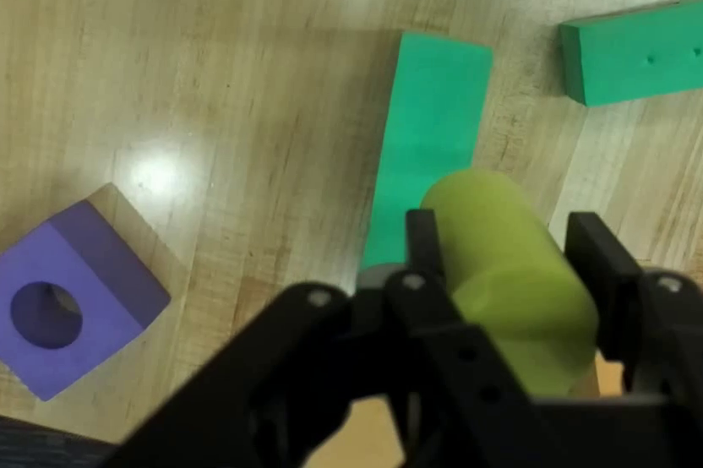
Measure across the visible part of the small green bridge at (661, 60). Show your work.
Physical span: about 4.0 cm
Endpoints: (651, 5), (668, 93)
Apparent span = sqrt((668 - 651)^2 + (93 - 5)^2) = 90 px
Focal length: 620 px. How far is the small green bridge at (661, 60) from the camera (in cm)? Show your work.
Distance = focal length * physical span / apparent span = 620 * 4.0 / 90 = 27.6 cm
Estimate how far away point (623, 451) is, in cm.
8.5
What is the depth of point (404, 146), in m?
0.250
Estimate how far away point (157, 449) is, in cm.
8.2
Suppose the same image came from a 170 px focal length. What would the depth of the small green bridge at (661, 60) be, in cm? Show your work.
Distance = focal length * physical span / apparent span = 170 * 4.0 / 90 = 7.6 cm
